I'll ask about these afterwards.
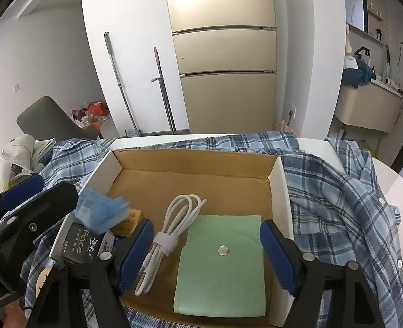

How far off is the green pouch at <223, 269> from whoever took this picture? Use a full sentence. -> The distance from the camera to the green pouch at <223, 269> is 4.7 inches.
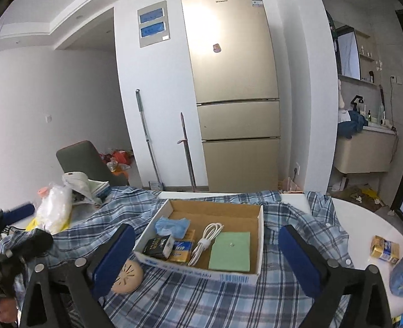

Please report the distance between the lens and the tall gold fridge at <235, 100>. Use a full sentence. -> The tall gold fridge at <235, 100> is at a depth of 40.0 inches.
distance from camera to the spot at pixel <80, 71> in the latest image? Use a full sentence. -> Relative to the camera, the spot at pixel <80, 71> in the latest image sits at a depth of 85.4 inches.
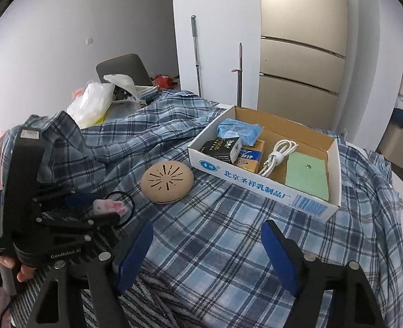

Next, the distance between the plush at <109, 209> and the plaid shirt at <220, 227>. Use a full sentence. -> The segment joining the plush at <109, 209> and the plaid shirt at <220, 227> has a length of 6.0 inches.
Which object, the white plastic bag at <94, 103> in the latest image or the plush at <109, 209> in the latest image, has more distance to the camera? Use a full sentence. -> Between the white plastic bag at <94, 103> in the latest image and the plush at <109, 209> in the latest image, the greater distance from the camera belongs to the white plastic bag.
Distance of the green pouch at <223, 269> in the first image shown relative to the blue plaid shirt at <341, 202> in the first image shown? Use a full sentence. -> distance from the blue plaid shirt at <341, 202> in the first image shown to the green pouch at <223, 269> in the first image shown is roughly 6.3 inches
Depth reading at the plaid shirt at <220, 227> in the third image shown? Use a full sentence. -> Relative to the camera, the plaid shirt at <220, 227> in the third image shown sits at a depth of 8.2 inches.
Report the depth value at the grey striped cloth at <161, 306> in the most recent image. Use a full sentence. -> The grey striped cloth at <161, 306> in the most recent image has a depth from the camera of 4.7 inches.
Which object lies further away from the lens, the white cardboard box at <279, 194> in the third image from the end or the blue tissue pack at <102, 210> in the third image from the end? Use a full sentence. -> Between the white cardboard box at <279, 194> in the third image from the end and the blue tissue pack at <102, 210> in the third image from the end, the greater distance from the camera belongs to the white cardboard box.
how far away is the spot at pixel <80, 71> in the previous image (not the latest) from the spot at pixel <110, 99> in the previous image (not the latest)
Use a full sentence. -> Going straight from the spot at pixel <110, 99> in the previous image (not the latest) to the spot at pixel <80, 71> in the previous image (not the latest) covers 38.0 inches.
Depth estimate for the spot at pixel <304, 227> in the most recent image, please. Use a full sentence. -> The depth of the spot at pixel <304, 227> in the most recent image is 7.7 inches.
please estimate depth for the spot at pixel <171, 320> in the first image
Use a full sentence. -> The estimated depth of the spot at pixel <171, 320> in the first image from the camera is 3.4 inches.
